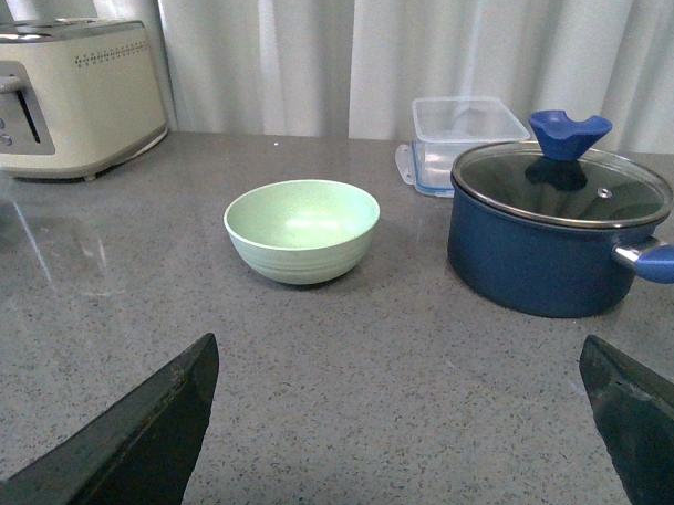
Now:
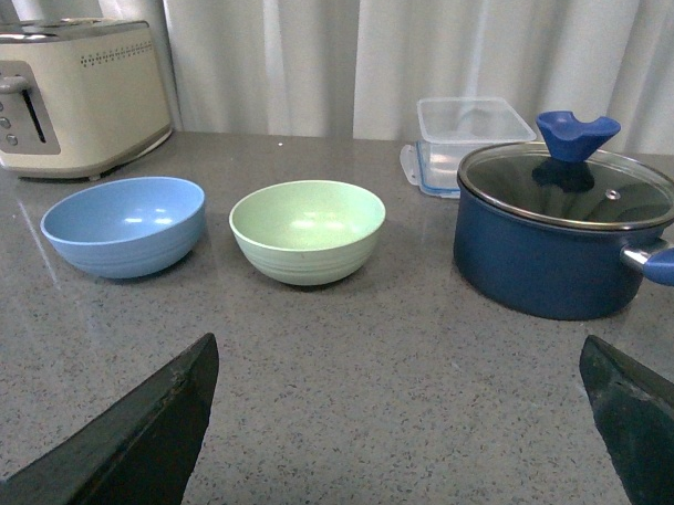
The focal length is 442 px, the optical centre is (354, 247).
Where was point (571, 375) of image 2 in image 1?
[563, 372]
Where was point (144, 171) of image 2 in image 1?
[139, 171]
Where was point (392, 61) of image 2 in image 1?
[387, 61]
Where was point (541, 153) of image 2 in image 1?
[534, 151]
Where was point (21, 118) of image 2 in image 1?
[15, 119]
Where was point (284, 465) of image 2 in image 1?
[278, 463]
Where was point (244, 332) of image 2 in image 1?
[238, 330]
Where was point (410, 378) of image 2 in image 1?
[403, 376]
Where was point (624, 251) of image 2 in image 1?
[616, 249]
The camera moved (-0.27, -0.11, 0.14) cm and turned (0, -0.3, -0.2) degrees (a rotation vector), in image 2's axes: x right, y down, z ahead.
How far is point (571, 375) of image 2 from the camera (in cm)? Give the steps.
Same point in image 1: (563, 372)
Lens distortion: small
Corrected for the turn = (563, 372) rotated by (0, 0.3, 0.2) degrees = (565, 373)
Disparity in x = 565 - 571 = -6 px, too small to triangulate
Estimated depth: about 29.4 cm
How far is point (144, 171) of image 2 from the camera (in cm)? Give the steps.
Same point in image 1: (139, 171)
Lens distortion: small
Corrected for the turn = (139, 171) rotated by (0, 0.3, 0.2) degrees = (142, 170)
Disparity in x = 142 - 144 = -2 px, too small to triangulate
Estimated depth: about 61.3 cm
